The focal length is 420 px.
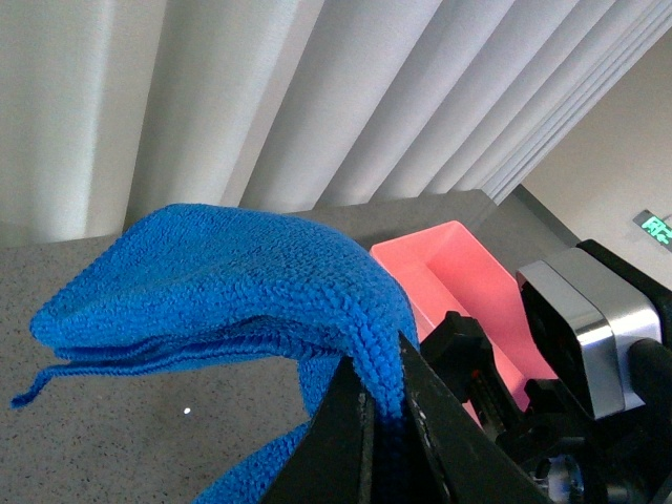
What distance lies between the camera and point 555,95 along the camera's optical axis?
92.9 cm

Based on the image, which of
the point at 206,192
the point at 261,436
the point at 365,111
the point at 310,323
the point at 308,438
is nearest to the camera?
the point at 308,438

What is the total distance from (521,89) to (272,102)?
0.580m

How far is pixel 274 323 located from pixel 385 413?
1.68 inches

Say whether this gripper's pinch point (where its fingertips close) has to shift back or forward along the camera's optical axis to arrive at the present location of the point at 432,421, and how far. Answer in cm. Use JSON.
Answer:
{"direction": "back", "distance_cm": 3.2}

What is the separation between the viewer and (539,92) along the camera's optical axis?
0.896 metres

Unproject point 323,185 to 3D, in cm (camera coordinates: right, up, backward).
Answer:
(-1.9, 12.0, -68.8)

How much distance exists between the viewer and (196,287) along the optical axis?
0.337 ft

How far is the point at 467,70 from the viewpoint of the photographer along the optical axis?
68.3 cm

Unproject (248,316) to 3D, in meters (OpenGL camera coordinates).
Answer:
(-0.020, -0.013, -0.097)

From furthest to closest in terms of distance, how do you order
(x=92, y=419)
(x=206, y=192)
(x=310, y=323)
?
(x=206, y=192), (x=92, y=419), (x=310, y=323)

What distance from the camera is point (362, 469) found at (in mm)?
62

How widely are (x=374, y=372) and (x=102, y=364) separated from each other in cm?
11.0

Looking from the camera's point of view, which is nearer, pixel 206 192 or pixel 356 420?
pixel 356 420

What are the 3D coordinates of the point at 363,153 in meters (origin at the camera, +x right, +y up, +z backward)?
(0.048, 0.176, -0.702)

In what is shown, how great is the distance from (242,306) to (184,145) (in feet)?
1.458

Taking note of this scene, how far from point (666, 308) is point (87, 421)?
1.326ft

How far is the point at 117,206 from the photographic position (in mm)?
481

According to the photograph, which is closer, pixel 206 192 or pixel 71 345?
pixel 71 345

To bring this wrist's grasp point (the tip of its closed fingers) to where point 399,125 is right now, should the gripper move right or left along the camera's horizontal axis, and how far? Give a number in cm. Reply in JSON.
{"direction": "right", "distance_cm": 9.4}

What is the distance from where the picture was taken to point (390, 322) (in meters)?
0.082

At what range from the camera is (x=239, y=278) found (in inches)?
3.84

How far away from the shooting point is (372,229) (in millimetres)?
769

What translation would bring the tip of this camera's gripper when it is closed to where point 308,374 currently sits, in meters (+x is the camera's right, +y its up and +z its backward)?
(-0.016, -0.008, -0.003)

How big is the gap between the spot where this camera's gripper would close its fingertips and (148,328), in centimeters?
6.2

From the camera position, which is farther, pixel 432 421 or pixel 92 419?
pixel 92 419

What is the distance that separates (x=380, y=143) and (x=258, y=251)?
617 mm
